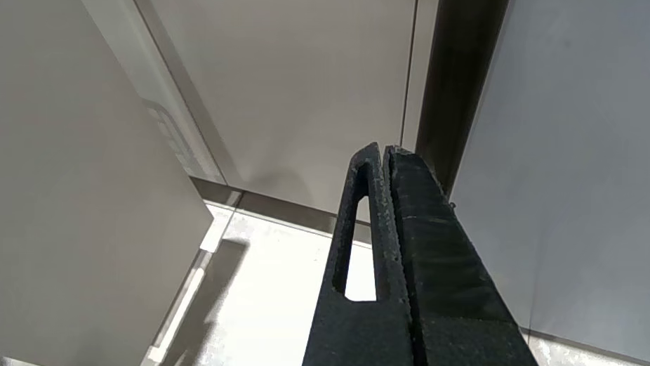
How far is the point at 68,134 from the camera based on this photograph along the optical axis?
0.450m

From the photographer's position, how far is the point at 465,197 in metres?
0.443

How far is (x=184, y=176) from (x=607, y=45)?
1.906 ft

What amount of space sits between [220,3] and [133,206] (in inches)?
10.84

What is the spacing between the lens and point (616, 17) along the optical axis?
241mm

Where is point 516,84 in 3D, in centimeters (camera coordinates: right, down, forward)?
(13.3, -6.8, 30.6)

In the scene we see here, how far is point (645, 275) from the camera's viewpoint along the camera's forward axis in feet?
1.435

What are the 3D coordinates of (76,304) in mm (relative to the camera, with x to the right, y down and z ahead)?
(-277, 136, 524)

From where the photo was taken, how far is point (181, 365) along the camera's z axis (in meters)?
0.768

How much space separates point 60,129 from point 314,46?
0.256 meters

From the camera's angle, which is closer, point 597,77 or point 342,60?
point 597,77

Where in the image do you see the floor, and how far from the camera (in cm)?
(279, 316), 78.7 cm

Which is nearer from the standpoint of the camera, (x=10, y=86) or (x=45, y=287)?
(x=10, y=86)

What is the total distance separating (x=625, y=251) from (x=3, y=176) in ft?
1.851

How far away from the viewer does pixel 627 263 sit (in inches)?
16.97

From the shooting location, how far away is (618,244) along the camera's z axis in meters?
0.410

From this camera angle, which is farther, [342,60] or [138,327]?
[138,327]

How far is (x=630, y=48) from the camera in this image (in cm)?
25.2
